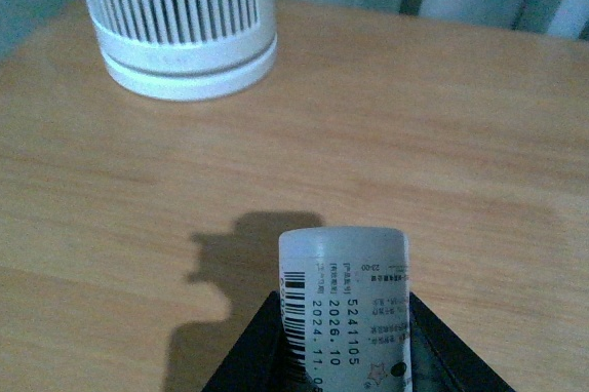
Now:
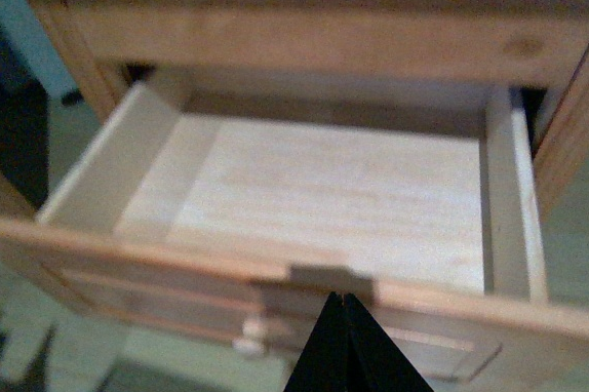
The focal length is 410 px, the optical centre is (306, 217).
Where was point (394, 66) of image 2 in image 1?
out of view
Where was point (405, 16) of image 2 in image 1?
out of view
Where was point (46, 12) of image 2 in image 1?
out of view
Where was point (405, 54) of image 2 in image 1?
out of view
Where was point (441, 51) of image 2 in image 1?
out of view
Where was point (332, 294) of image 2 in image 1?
on the gripper
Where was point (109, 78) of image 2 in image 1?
out of view
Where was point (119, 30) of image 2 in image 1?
out of view
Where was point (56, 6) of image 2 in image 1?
out of view
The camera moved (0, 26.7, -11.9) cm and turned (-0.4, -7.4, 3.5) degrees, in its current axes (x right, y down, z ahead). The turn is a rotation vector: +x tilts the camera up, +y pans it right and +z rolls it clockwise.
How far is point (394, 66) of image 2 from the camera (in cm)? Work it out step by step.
In image 1: out of view, so can't triangulate
Depth ≈ 30.1 cm
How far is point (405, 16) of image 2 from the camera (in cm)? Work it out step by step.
In image 1: out of view, so can't triangulate
Depth ≈ 27.0 cm
